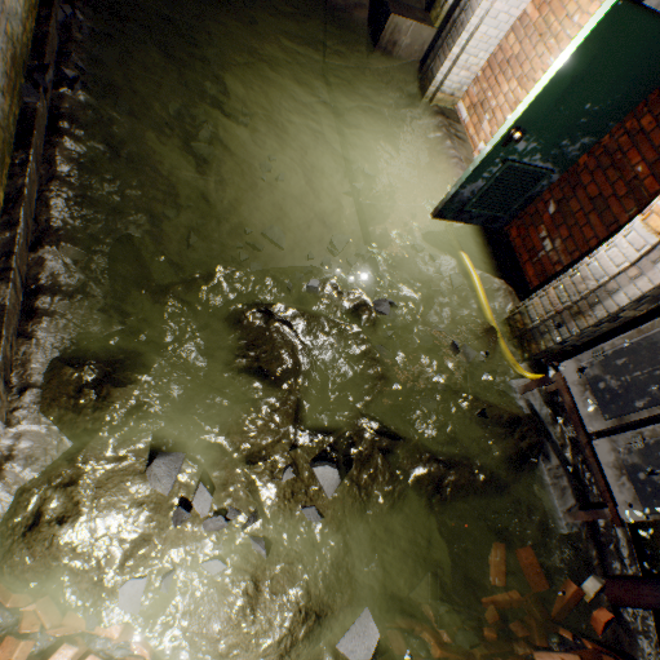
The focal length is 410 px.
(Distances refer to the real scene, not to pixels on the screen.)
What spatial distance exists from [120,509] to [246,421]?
939 mm

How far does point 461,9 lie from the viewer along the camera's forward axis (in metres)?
5.15

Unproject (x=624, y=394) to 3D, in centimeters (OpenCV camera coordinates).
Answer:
(209, 47, 302)

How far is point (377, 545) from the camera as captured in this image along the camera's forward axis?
115 inches

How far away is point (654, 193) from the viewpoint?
3.59 m

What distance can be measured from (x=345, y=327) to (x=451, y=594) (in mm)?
2237

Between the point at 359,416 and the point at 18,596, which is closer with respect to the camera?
the point at 18,596

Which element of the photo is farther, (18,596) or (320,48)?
(320,48)

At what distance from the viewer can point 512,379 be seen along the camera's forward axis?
13.4ft

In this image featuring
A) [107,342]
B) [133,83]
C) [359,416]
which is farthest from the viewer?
[133,83]

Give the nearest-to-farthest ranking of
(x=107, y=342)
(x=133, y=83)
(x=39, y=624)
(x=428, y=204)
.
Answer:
(x=39, y=624) < (x=107, y=342) < (x=133, y=83) < (x=428, y=204)

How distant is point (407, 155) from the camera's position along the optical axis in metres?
5.40

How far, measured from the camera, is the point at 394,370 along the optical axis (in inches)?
143

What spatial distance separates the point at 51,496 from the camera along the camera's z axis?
2.11 m

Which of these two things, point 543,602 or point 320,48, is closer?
point 543,602

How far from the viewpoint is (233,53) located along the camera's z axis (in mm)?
5417

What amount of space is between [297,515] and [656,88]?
438 cm

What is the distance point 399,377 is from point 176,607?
92.7 inches

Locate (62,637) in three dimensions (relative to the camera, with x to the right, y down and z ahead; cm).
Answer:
(-139, 160, 201)

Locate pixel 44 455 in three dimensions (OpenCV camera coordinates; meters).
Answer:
(-1.67, 0.74, 2.31)

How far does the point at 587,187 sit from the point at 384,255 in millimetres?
1977

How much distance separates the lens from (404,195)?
16.7 ft

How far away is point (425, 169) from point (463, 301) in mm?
1875
